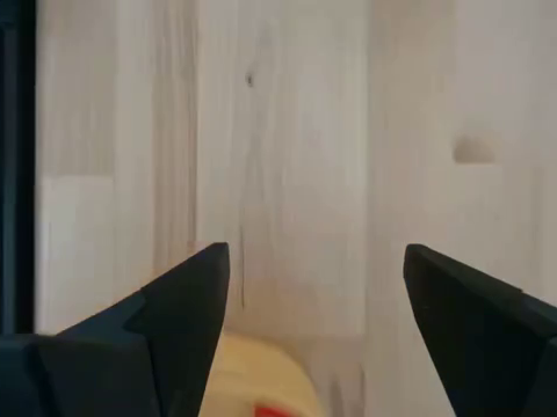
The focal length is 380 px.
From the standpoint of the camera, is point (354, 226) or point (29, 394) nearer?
point (29, 394)

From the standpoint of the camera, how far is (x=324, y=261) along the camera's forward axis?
20.7cm

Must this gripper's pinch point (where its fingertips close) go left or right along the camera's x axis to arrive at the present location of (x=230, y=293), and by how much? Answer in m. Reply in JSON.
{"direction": "left", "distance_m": 0.037}

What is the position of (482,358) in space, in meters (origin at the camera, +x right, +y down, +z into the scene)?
(0.040, 0.029, 0.073)

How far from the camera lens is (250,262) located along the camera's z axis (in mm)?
208

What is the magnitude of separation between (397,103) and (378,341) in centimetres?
13.1

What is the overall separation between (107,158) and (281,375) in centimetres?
15.6

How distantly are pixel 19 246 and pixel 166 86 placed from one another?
12.4 centimetres

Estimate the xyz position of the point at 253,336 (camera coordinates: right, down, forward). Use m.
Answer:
(-0.014, 0.071, 0.208)

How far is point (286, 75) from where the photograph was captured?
0.680 feet

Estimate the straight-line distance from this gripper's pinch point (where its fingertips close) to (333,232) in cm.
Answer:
9.9

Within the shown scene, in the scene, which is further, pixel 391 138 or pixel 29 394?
pixel 391 138

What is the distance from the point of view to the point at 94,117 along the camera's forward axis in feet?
0.69

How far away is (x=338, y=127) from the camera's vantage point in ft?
0.68

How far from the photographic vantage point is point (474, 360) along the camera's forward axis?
7.5cm

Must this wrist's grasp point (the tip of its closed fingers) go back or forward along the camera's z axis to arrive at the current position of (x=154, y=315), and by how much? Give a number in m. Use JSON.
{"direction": "back", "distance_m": 0.043}

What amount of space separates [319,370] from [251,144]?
0.428ft

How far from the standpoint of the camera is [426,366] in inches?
8.06

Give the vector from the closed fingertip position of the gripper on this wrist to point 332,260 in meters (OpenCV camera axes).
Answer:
(0.019, 0.010, 0.097)

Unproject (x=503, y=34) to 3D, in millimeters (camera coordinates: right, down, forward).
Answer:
(123, -95, 203)

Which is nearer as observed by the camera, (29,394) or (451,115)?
(29,394)

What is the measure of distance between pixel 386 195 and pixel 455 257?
50mm

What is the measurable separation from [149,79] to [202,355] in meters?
0.17

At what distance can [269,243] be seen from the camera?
8.18 inches

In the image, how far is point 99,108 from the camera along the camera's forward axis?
212 mm
